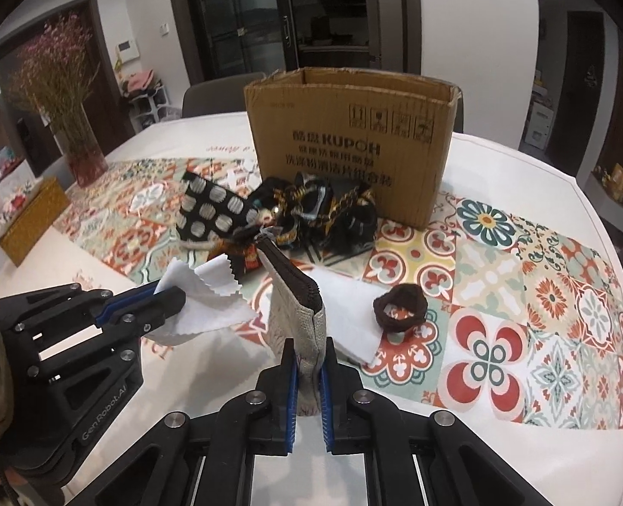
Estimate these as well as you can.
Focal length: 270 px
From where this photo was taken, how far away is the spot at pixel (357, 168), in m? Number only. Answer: 0.273
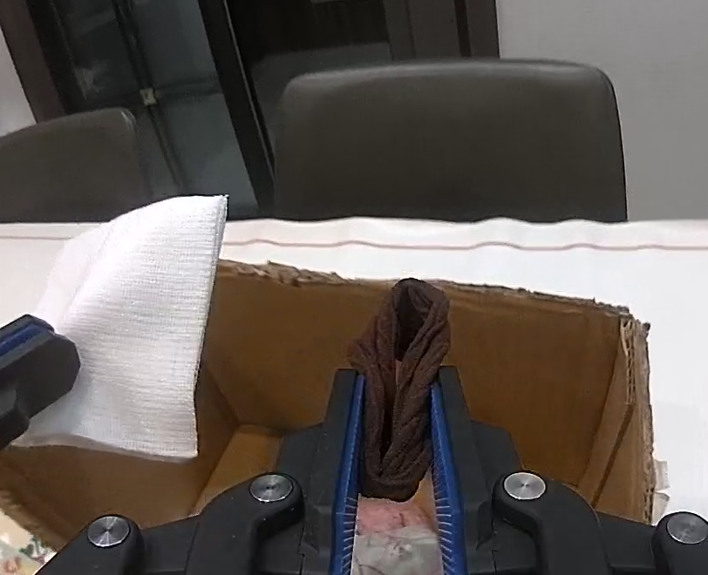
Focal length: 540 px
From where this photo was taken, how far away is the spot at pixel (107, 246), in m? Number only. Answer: 0.151
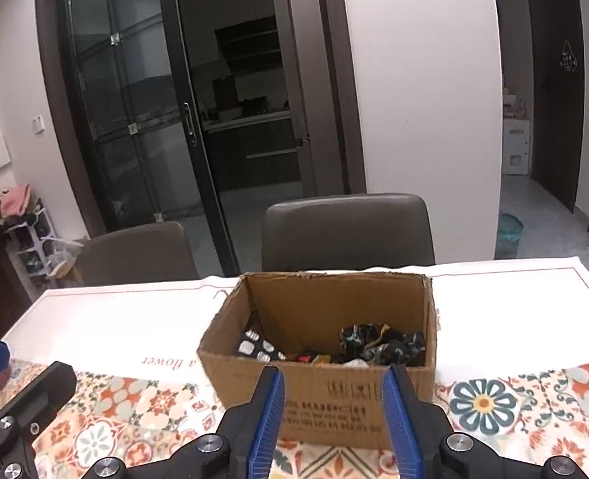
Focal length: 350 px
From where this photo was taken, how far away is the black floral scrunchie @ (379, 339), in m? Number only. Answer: 0.387
